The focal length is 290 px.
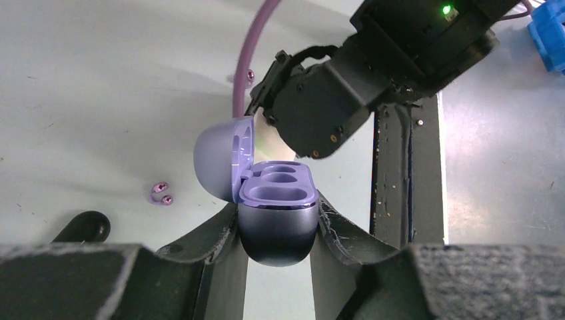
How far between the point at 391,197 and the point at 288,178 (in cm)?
35.7

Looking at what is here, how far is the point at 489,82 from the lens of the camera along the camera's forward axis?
571 millimetres

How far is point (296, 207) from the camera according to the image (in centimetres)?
9.0

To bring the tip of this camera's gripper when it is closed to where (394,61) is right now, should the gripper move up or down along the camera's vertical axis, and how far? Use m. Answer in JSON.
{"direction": "up", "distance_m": 0.089}

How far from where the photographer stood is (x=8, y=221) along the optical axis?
298 mm

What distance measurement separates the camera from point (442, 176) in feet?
1.526

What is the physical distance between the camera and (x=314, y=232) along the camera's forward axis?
0.089 m

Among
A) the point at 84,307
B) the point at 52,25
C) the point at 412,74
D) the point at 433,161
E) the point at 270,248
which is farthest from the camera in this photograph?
the point at 433,161

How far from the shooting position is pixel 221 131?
0.306 ft

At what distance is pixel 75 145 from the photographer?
337 millimetres

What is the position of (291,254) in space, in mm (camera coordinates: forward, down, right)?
(70, 23, 2)

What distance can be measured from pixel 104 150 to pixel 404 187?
41.7cm

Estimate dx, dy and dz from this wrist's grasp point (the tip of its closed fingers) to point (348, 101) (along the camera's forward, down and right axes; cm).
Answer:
(2.1, -5.4, 4.0)

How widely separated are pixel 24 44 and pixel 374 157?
494 millimetres

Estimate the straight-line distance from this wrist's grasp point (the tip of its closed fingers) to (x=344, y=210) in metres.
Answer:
0.275

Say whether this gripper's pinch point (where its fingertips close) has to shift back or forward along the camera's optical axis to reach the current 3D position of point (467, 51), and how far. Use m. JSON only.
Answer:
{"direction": "forward", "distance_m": 0.033}

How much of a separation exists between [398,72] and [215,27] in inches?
13.20

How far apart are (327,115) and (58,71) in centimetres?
36.8

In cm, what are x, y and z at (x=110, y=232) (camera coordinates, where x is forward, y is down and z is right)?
(32.0, 8.1, -19.5)

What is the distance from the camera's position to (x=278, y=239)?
0.285ft

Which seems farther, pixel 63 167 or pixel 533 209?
pixel 533 209

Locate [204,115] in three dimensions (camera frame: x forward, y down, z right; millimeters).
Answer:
(392, -62, -109)

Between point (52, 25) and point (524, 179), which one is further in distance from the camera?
point (524, 179)

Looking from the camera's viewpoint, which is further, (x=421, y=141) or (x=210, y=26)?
(x=421, y=141)

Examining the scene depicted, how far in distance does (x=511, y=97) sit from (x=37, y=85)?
0.796 meters

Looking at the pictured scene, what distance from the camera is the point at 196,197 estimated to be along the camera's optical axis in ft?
1.169

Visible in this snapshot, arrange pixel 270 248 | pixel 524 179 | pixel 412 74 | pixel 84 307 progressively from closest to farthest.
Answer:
pixel 84 307
pixel 270 248
pixel 412 74
pixel 524 179
